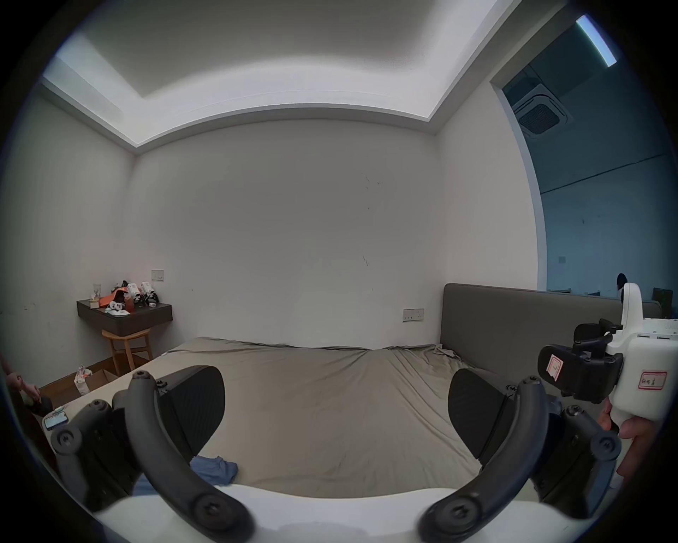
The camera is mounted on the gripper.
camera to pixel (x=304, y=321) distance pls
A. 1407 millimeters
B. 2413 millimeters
A
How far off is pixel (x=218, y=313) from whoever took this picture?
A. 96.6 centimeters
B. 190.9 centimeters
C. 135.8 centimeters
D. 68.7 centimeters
C
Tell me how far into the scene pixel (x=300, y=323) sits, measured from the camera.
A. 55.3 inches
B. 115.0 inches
A
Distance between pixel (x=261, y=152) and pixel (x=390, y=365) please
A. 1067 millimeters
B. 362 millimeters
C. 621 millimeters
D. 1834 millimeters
D
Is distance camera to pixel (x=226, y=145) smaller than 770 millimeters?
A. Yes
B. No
B
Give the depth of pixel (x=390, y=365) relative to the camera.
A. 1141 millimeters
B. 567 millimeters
A
